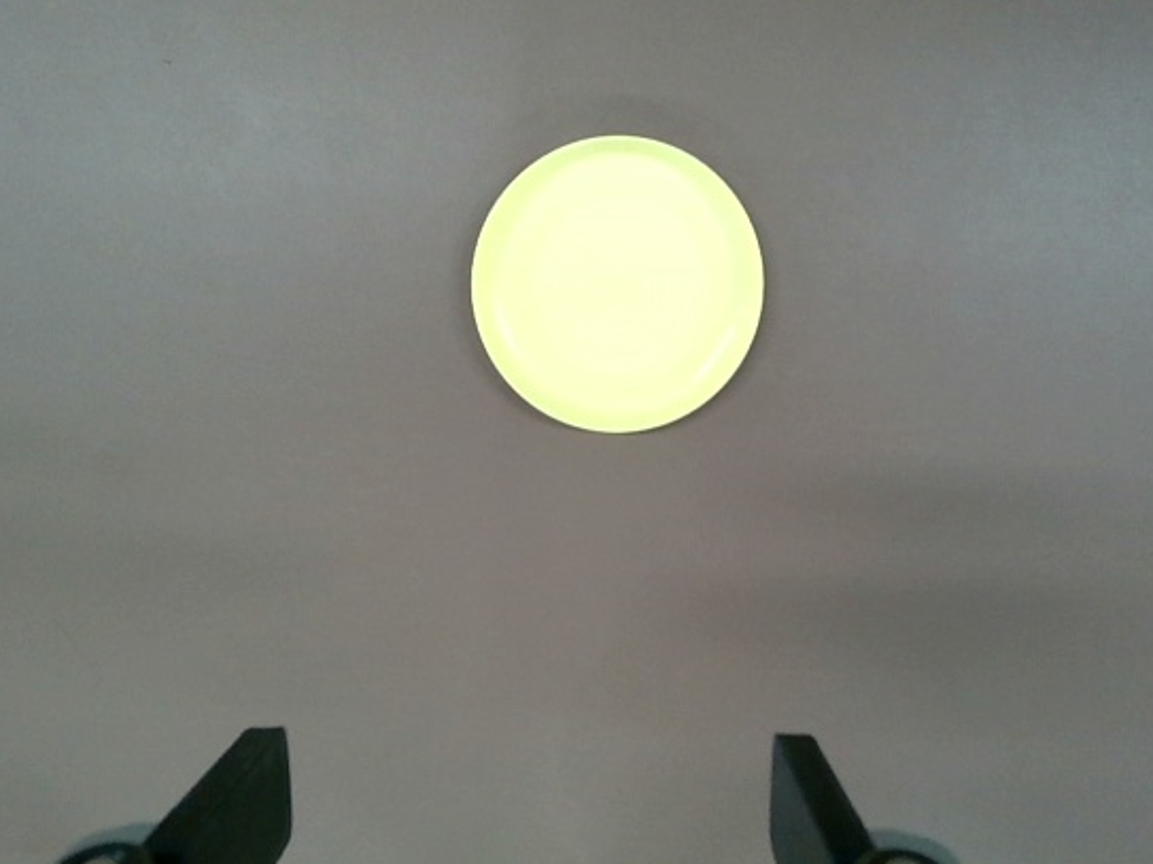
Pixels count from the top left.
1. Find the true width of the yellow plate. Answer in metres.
About 0.184 metres.
